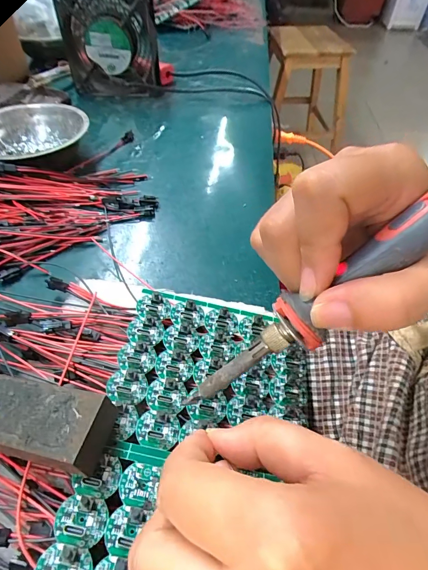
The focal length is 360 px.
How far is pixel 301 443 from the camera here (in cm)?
13.5

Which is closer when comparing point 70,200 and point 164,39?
point 70,200

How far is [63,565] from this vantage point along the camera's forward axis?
0.136m

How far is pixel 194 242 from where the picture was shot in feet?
1.049

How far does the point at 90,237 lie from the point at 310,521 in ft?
0.905

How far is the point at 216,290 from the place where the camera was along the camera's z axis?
282 mm

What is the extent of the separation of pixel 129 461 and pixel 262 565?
98mm

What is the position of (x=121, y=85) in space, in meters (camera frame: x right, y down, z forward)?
(-0.132, -0.282, 0.520)

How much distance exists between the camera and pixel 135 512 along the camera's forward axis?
15.2 centimetres

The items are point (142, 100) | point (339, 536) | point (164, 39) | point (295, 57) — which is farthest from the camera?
point (295, 57)

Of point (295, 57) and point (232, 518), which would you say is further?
point (295, 57)

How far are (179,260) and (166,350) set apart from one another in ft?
0.368

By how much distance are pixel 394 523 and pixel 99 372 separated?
6.18 inches

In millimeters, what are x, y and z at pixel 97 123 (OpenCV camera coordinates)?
(-151, -209, 472)

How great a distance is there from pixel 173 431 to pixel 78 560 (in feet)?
0.210

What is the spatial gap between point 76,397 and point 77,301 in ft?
0.343

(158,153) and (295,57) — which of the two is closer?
(158,153)

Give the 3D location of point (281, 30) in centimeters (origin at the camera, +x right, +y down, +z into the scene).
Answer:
(26.9, -102.4, 151.8)

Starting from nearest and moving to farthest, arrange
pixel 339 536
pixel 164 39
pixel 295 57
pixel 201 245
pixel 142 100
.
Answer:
pixel 339 536 → pixel 201 245 → pixel 142 100 → pixel 164 39 → pixel 295 57

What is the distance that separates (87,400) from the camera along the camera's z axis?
16.0 centimetres

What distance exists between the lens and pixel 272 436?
0.139 meters

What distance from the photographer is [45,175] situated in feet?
1.132

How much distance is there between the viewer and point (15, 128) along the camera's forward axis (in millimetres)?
415
